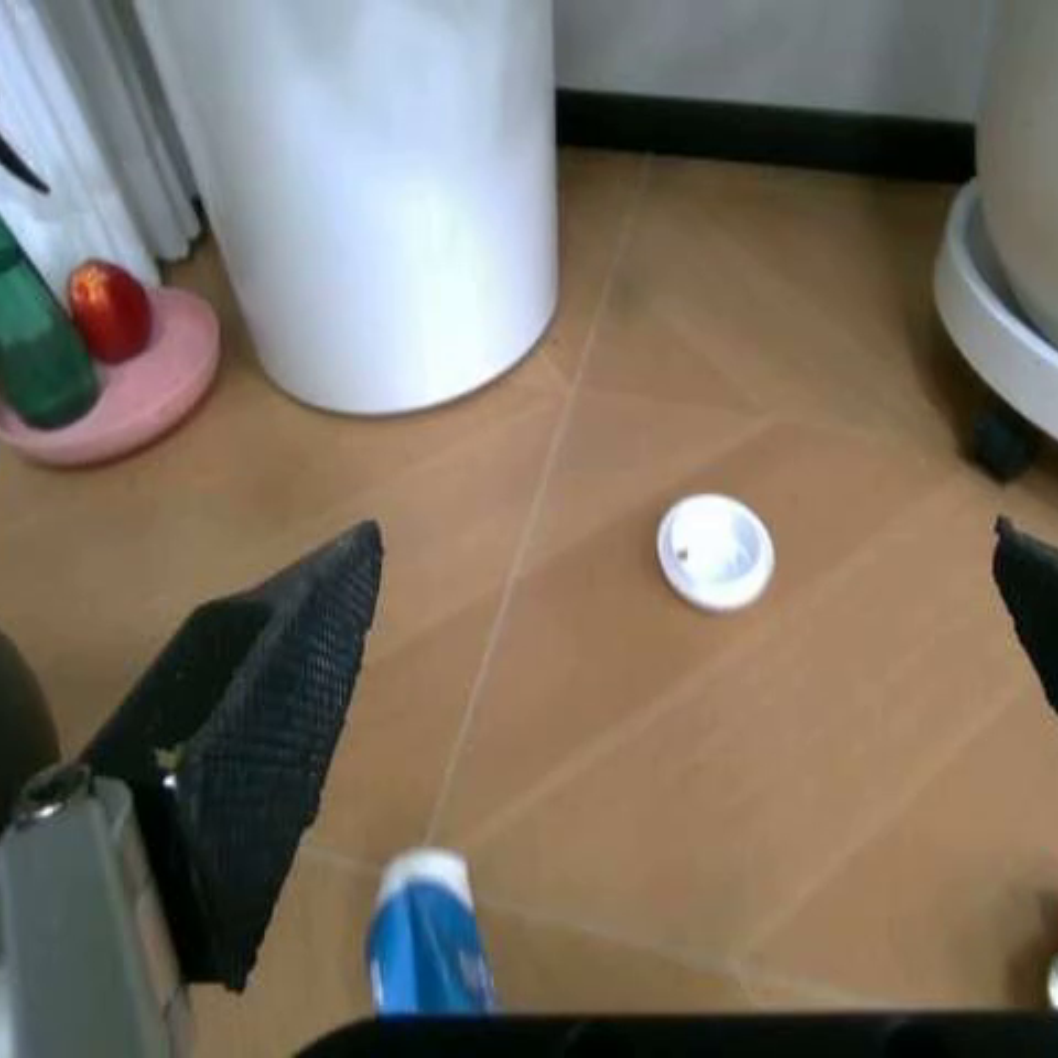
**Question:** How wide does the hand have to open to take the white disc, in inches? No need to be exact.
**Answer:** Approximately 4 inches.

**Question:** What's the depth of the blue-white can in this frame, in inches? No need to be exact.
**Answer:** Approximately 14 inches.

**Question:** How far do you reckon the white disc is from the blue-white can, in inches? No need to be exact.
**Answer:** Approximately 13 inches.

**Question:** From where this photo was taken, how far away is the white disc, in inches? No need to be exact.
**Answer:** Approximately 23 inches.

